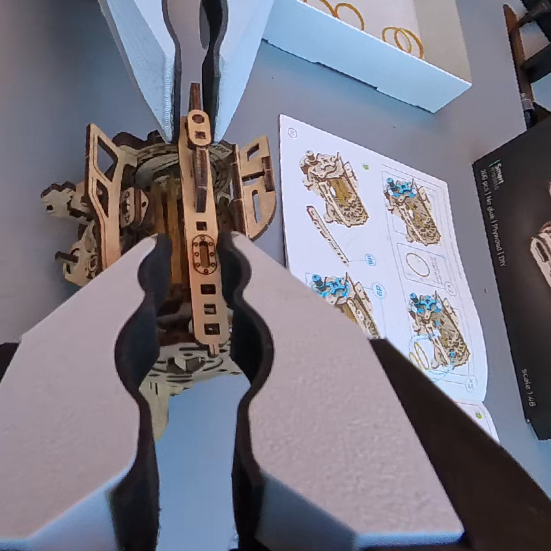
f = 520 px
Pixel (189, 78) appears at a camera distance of 29 cm.
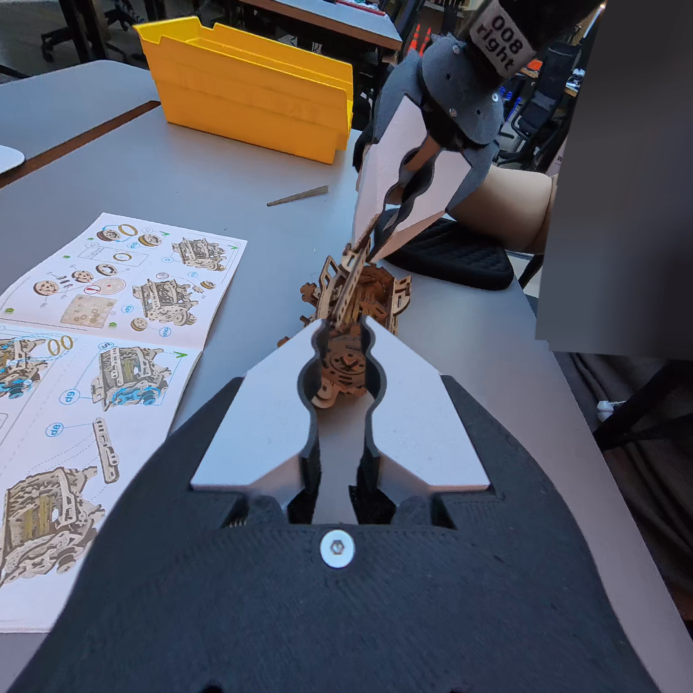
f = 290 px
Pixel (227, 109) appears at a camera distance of 43 cm.
